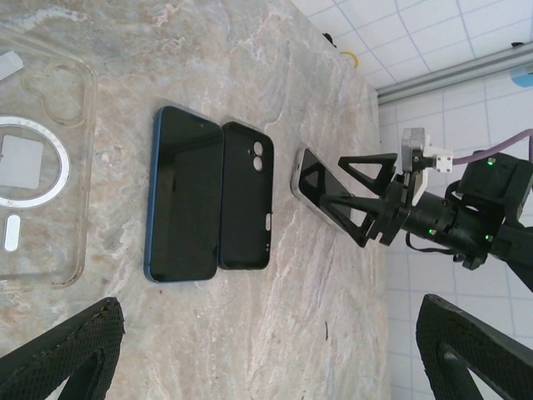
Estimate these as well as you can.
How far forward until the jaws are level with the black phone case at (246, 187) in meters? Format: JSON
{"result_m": 0.25}
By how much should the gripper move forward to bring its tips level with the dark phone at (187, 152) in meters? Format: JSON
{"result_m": 0.20}
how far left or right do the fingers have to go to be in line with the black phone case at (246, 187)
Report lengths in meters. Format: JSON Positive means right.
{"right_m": -0.02}
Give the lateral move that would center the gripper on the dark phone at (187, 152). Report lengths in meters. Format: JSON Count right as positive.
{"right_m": -0.07}
